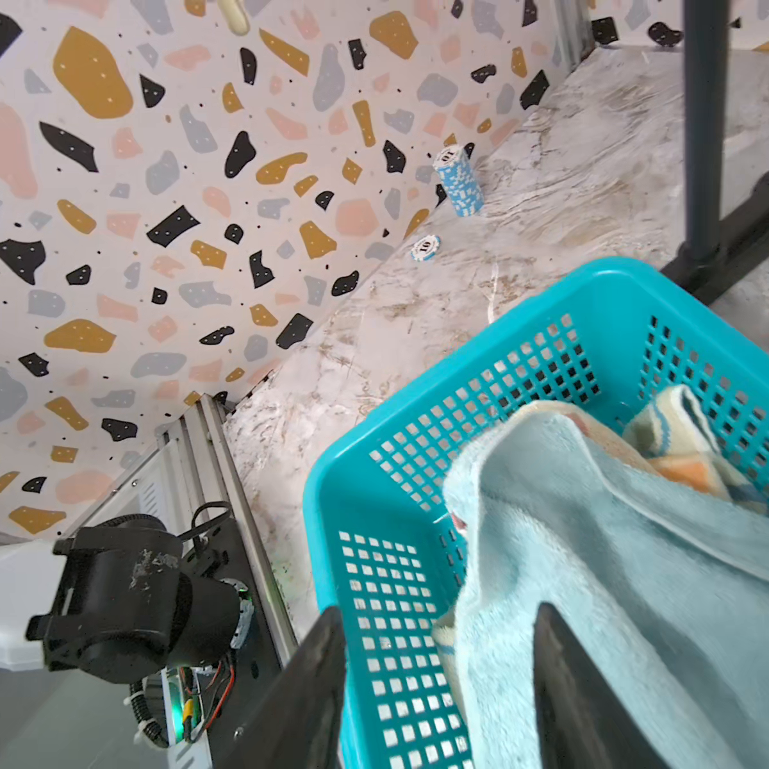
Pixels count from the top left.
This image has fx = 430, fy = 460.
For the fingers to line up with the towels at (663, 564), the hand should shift 95 mm to the right.
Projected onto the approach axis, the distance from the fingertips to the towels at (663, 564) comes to 71 mm.
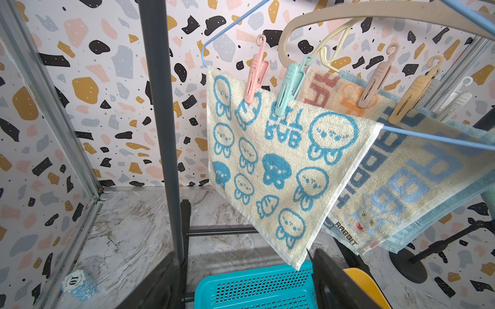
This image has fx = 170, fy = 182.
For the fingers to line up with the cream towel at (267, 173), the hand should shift 38 mm to the right.
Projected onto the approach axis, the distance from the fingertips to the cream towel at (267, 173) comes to 186 mm.
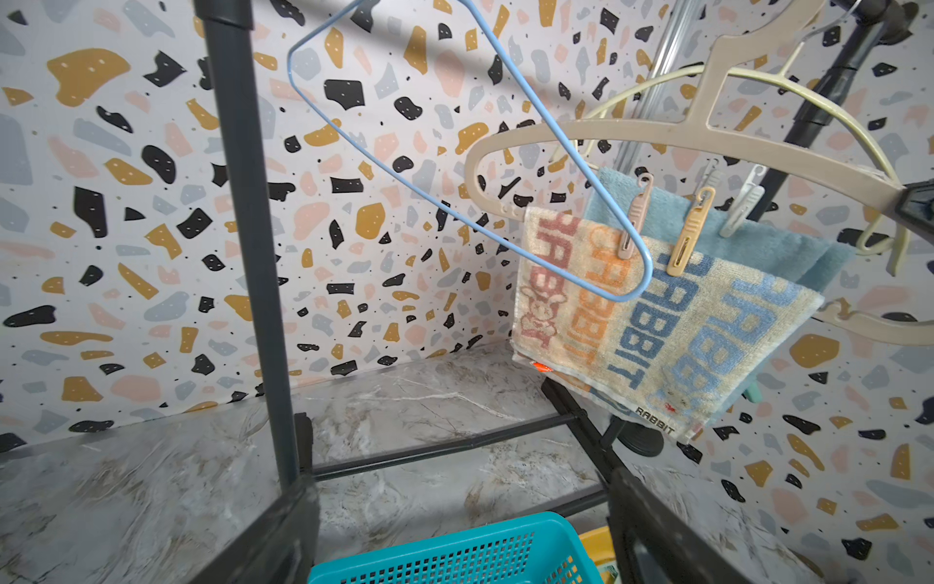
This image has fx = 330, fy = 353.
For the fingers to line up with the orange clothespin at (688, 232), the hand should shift 224 mm to the right.
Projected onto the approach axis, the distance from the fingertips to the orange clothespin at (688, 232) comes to 255 mm.
